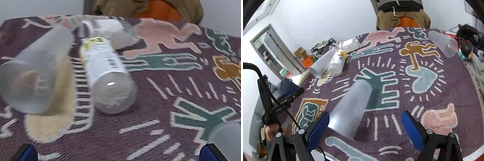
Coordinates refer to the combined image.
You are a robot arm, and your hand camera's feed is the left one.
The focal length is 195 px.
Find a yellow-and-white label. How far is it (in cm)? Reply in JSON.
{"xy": [106, 74], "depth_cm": 26.3}
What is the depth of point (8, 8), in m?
1.439
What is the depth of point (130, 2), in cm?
100.0
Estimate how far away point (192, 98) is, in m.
0.340
